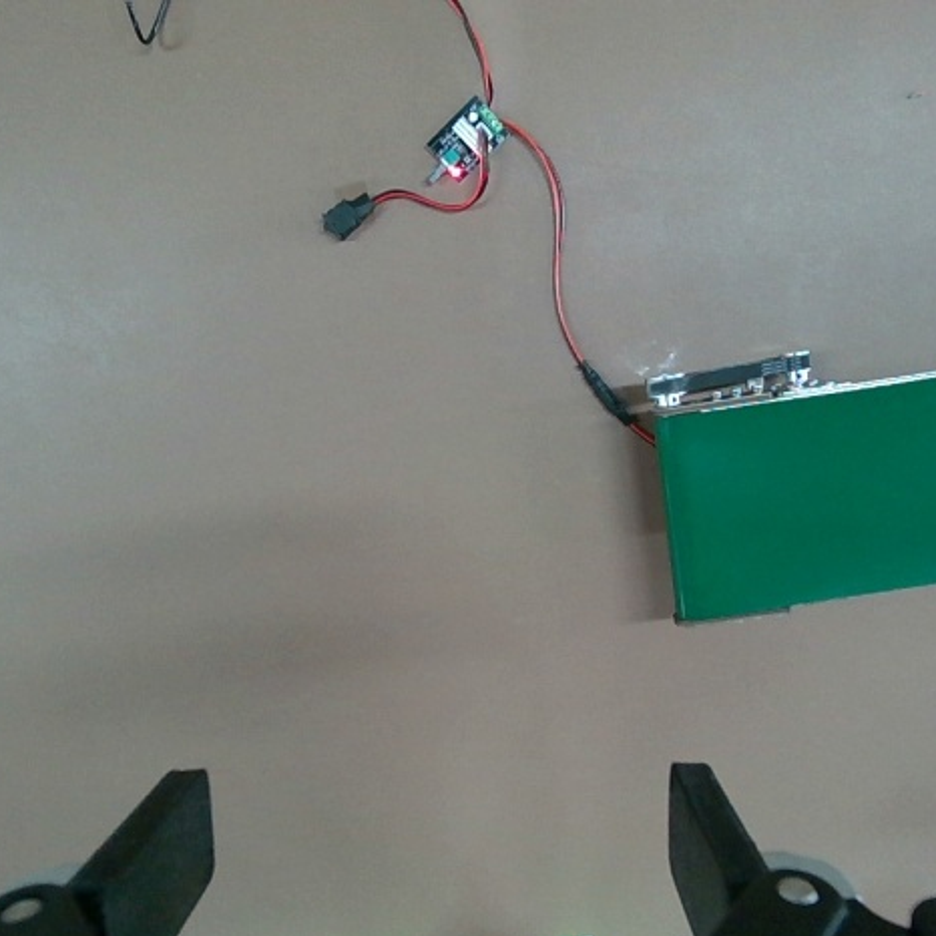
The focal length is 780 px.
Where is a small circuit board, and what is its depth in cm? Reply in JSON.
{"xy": [454, 149], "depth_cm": 55.7}
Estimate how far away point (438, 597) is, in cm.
62.8
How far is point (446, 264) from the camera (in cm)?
57.9
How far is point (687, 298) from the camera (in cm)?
58.4
